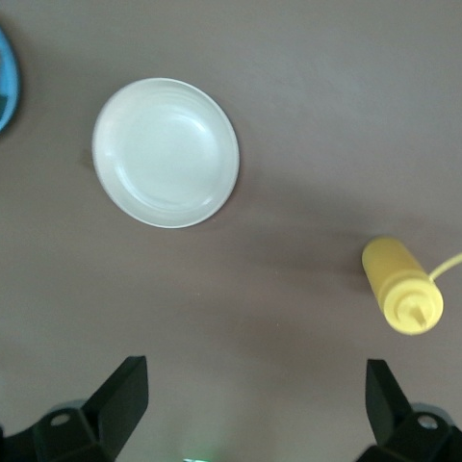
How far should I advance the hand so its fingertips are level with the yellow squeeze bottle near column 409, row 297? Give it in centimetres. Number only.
20.8

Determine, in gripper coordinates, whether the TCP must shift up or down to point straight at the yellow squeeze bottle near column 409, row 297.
down

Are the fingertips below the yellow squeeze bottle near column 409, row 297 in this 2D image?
yes

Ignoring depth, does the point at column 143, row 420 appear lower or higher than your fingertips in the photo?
lower

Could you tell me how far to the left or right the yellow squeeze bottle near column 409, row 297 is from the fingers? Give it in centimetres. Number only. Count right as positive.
13.9

